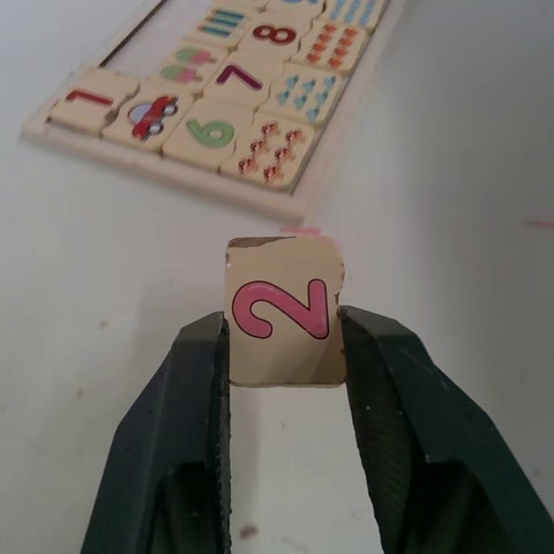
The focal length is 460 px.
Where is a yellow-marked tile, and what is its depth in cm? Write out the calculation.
Location: (270, 155)
Edges: (238, 140), (304, 161)
Span in the image = √((304 − 238)² + (161 − 140)²) = 69 px
Actual span ≈ 2.7 cm
Distance from the camera = focal length × actual span / span in the image = 460 × 2.7 / 69 = 18.0 cm
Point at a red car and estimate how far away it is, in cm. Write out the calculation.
Location: (147, 115)
Edges: (134, 125), (176, 109)
Span in the image = √((176 − 134)² + (125 − 109)²) = 45 px
Actual span ≈ 1.9 cm
Distance from the camera = focal length × actual span / span in the image = 460 × 1.9 / 45 = 19.4 cm
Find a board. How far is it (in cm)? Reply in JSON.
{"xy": [222, 98], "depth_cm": 19.2}
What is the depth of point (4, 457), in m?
0.124
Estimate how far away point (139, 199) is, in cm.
17.1
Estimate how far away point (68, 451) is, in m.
0.124
